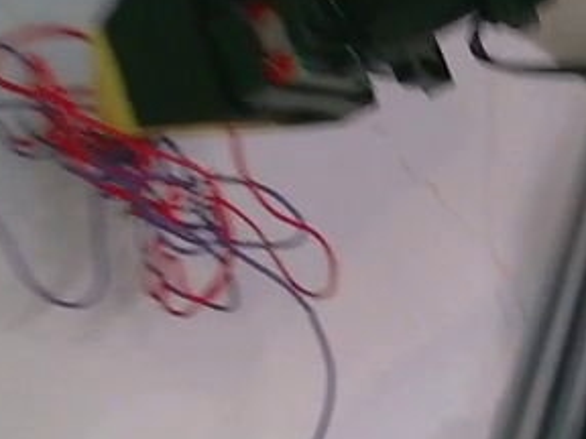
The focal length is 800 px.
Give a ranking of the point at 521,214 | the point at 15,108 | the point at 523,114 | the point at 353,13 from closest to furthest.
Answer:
the point at 353,13, the point at 15,108, the point at 521,214, the point at 523,114

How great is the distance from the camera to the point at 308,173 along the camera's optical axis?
15.00 inches

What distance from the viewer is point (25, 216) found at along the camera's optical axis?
0.982 feet

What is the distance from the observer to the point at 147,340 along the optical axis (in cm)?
29.3

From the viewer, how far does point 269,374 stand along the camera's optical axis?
1.009ft

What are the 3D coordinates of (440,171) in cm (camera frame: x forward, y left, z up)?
(42.7, -7.8, 2.5)

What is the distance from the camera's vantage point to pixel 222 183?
0.352 meters

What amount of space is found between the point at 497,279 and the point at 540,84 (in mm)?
183

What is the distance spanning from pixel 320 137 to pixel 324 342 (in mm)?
116

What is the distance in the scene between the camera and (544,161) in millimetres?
476

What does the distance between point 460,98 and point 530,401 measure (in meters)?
0.190

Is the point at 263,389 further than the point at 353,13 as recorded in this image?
Yes

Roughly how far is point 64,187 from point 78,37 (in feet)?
0.287

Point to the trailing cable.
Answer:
(326, 415)

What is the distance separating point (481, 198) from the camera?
42.9 centimetres

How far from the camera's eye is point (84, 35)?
36.7 cm

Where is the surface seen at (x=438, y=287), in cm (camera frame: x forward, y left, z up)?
(37.6, -6.8, -3.2)

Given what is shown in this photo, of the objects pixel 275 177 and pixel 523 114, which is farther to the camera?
pixel 523 114
